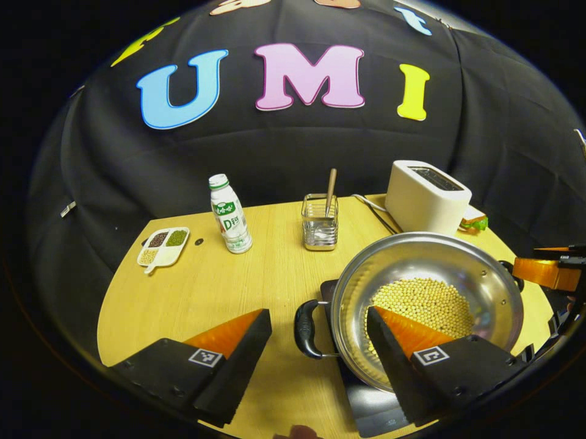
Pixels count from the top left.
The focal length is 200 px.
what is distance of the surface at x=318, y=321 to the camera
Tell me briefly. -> 0.276 meters from the camera.
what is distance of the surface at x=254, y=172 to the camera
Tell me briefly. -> 0.663 meters from the camera.
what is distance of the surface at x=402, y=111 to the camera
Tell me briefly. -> 0.545 meters from the camera.
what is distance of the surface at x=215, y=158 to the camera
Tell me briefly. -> 0.609 meters from the camera.
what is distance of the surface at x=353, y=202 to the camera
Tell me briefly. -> 0.596 meters from the camera.
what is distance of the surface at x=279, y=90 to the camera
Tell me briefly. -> 0.497 meters from the camera.
